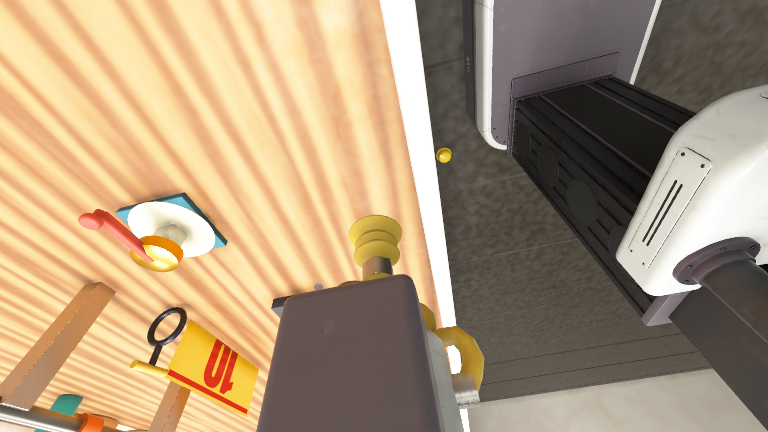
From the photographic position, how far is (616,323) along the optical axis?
2.587 metres

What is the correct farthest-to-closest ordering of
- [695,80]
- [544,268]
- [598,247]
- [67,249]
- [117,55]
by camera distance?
[544,268], [695,80], [598,247], [67,249], [117,55]

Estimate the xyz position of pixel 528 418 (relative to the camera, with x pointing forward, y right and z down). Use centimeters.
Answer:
(364.1, 182.5, 255.8)

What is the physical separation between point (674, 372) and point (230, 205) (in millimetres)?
5356

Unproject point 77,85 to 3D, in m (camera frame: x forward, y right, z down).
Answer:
(0.321, -0.342, -0.145)

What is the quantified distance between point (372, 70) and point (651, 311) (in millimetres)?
642

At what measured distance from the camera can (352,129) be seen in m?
0.377

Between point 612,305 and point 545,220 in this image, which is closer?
point 545,220

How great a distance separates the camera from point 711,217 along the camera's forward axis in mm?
324

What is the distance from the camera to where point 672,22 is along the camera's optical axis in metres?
1.032

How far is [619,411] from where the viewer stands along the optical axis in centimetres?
349.4

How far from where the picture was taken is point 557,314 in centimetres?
240.2

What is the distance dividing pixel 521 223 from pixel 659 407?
3799mm

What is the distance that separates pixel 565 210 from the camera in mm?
756

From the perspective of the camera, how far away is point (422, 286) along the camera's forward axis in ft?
2.039

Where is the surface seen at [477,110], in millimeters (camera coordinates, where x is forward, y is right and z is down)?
(1010, 328, -370)

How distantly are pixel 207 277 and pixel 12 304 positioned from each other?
1.302 ft

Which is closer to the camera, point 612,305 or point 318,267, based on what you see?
point 318,267

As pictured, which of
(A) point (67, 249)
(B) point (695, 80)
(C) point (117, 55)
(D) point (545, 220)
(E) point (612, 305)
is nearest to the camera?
(C) point (117, 55)

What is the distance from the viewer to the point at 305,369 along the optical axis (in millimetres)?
54

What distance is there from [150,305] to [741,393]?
103.3 cm

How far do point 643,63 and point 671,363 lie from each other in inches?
157.48

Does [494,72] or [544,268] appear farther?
[544,268]
